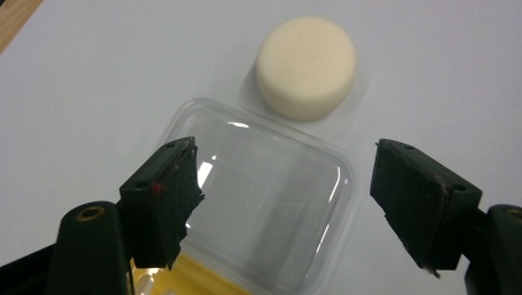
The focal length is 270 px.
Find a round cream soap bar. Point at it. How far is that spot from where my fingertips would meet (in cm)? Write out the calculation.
Where the fingertips would meet: at (285, 162), depth ≈ 11.2 cm
Round cream soap bar: at (305, 64), depth ≈ 16.6 cm
Ahead = object depth − fingertip depth = 16.6 − 11.2 = 5.4 cm
Right of the fingertips ≈ 1.8 cm
Down from the fingertips ≈ -5.8 cm
Distance = √(ahead² + right² + down²) = √(5.4² + 1.8² + (-5.8)²) = 8.1 cm
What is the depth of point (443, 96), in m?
0.189
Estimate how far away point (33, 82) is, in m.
0.241
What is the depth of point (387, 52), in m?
0.205
